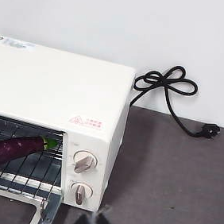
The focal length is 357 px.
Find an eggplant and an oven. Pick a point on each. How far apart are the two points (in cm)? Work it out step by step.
Eggplant: at (1, 156), depth: about 59.3 cm
Oven: at (16, 76), depth: about 59.7 cm
Offset across the image: about 13.6 cm
Depth offset = 59.7 - 59.3 = 0.4 cm
Total distance = sqrt(offset across the image^2 + depth offset^2) = sqrt(13.6^2 + 0.4^2) = 13.6 cm
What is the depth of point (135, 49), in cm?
81.3
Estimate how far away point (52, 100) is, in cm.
55.8
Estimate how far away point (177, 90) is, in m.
0.83
